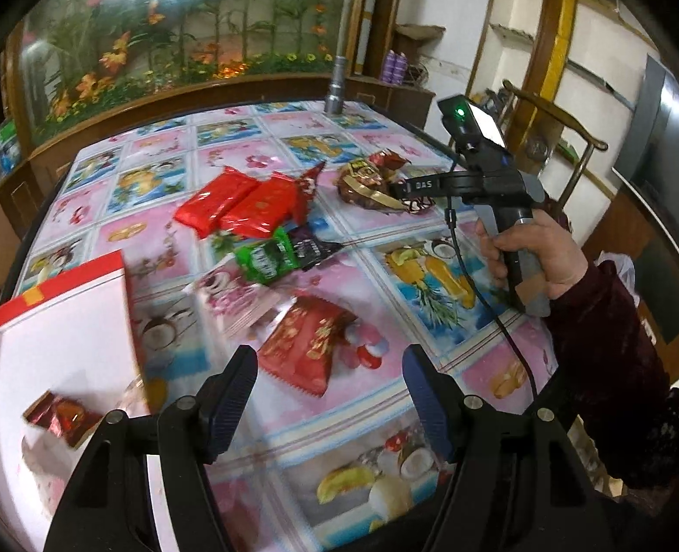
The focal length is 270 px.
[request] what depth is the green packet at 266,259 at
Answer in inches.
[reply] 8.5 in
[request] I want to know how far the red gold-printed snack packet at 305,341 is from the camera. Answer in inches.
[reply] 6.7 in
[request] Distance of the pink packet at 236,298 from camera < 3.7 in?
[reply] no
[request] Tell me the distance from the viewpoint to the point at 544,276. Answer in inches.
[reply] 7.5 in
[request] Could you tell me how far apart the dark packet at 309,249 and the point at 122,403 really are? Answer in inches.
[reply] 7.4 in
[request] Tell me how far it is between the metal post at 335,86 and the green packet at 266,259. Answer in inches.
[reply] 20.9 in
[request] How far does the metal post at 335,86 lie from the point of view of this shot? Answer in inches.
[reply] 20.4 in
